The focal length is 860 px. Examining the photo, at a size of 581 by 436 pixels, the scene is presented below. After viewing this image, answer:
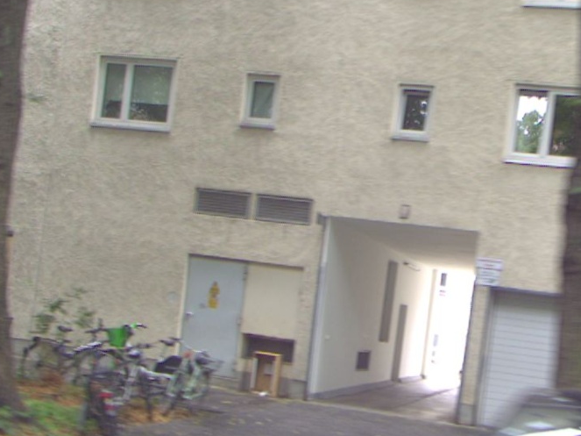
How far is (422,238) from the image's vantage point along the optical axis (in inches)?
717

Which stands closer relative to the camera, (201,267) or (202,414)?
(202,414)

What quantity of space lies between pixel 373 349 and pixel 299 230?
4899mm

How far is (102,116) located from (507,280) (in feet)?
29.5

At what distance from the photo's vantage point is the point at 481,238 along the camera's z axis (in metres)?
15.8

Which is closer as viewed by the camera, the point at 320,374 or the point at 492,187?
the point at 492,187

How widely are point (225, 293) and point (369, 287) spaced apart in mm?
3947

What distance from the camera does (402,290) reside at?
2297cm

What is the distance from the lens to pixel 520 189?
15.7m

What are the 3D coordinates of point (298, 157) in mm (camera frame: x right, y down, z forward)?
(187, -1105, 17259)

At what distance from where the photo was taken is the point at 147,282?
58.9 feet

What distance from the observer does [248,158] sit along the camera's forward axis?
57.7ft

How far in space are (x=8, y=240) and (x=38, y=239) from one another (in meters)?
9.90

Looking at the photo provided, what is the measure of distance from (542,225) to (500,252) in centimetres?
87

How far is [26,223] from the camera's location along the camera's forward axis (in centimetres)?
1908

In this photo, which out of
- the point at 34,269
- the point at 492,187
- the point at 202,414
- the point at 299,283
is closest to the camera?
the point at 202,414

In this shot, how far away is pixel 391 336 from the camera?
22254mm

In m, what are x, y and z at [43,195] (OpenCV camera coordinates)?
(-5.04, -0.37, 19.05)

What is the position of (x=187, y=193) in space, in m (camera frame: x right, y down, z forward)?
(-2.01, -0.43, 17.95)

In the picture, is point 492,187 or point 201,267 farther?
point 201,267

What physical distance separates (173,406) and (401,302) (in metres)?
11.8

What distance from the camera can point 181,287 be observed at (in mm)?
17706

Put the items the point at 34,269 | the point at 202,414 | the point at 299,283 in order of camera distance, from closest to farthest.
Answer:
the point at 202,414 < the point at 299,283 < the point at 34,269
